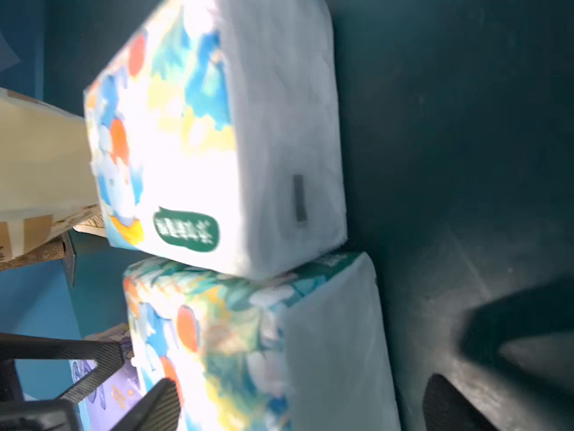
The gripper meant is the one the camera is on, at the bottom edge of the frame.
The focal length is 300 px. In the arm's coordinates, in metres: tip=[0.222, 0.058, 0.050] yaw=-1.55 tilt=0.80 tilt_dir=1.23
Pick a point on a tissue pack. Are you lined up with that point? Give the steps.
Tissue pack: at (211, 104)
Going straight down, the gripper lands at: (293, 404)
Gap right in the image ~ -0.024 m
Gap up in the image ~ 0.085 m
Image right, in the arm's axes = (cos(yaw), sin(yaw)) = (cos(-1.55), sin(-1.55)) = (0.021, -1.000)
Image up, in the arm's axes = (-sin(yaw), cos(yaw)) = (1.000, 0.021)
Move = gap right * image right + gap up * image up = -0.024 * (0.021, -1.000) + 0.085 * (1.000, 0.021) = (0.084, 0.026) m
Goal = tip + move = (0.222, 0.058) + (0.084, 0.026) = (0.306, 0.084) m
Distance to move = sqrt(0.084**2 + 0.026**2) = 0.088 m
Lined up (within 0.02 m)? 0.088 >= 0.02, so no
